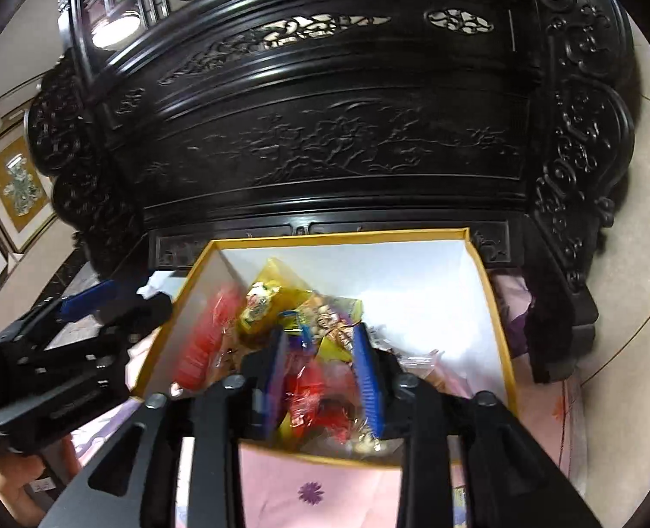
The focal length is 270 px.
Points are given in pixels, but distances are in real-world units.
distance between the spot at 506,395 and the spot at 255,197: 362 mm
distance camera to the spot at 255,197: 351 mm
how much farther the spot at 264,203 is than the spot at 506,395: 211 mm
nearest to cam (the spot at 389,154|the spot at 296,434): the spot at 296,434
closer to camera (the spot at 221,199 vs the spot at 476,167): the spot at 476,167
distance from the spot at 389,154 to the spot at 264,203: 178 mm
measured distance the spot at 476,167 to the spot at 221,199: 347 mm
